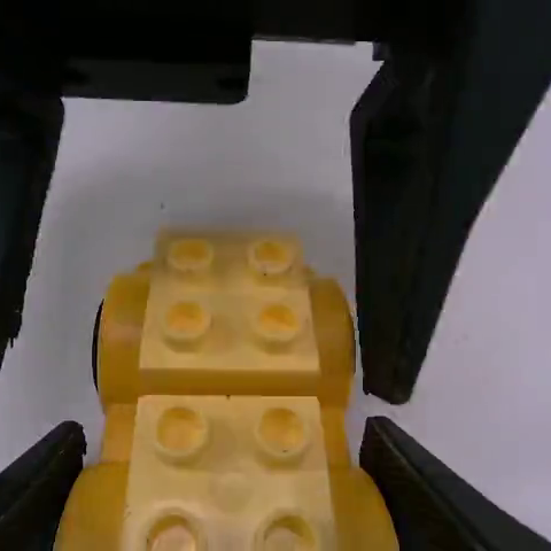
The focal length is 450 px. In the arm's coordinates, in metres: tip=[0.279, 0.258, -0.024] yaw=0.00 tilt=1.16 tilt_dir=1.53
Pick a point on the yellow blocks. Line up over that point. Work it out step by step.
Yellow blocks: at (231, 466)
Spot straight below the gripper: (229, 445)
Error right in the image ≈ -0.001 m
Error up in the image ≈ -0.011 m
Image right, in the arm's axes = (cos(yaw), sin(yaw)) = (cos(0.00), sin(0.00)) = (1.000, 0.000)
Image up, in the arm's axes = (-sin(yaw), cos(yaw)) = (0.000, 1.000)
Move = error right × image right + error up × image up = -0.001 × (1.000, 0.000) + (-0.011) × (0.000, 1.000) = (-0.001, -0.011) m
Target = tip + move = (0.279, 0.258) + (-0.001, -0.011) = (0.278, 0.247) m
Length of the move = √((-0.001)² + (-0.011)²) = 0.011 m
Lined up already (within 0.02 m)? 0.011 < 0.02, so yes
